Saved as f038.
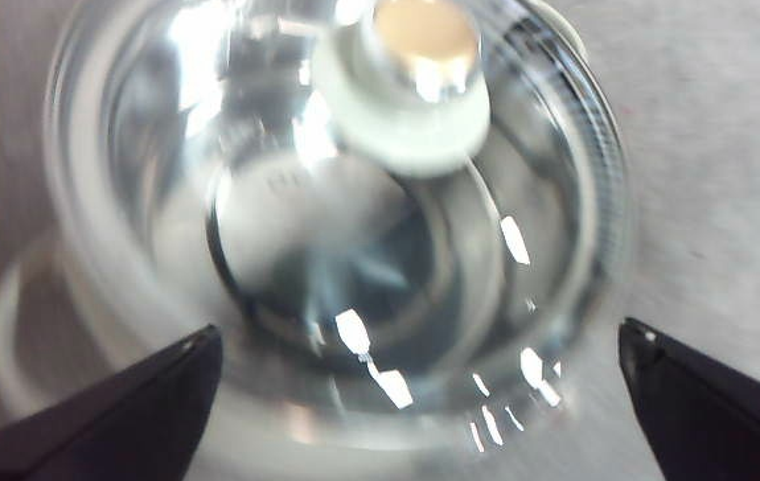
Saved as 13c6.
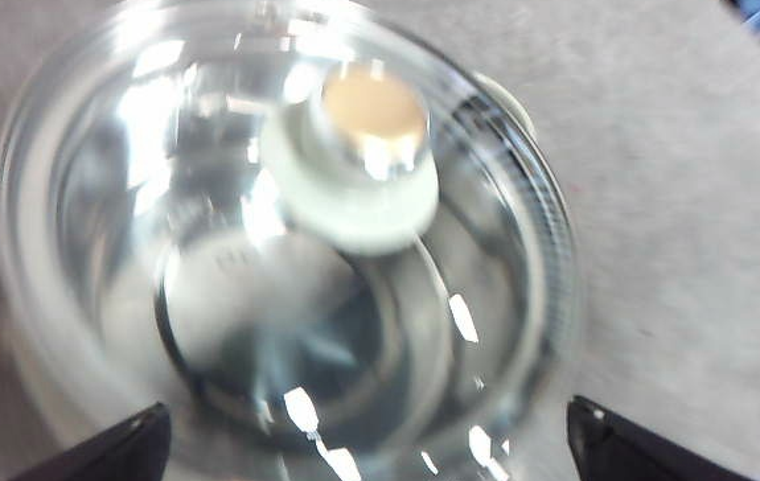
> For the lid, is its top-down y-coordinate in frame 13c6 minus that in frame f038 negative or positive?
positive
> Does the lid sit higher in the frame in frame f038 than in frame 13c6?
yes
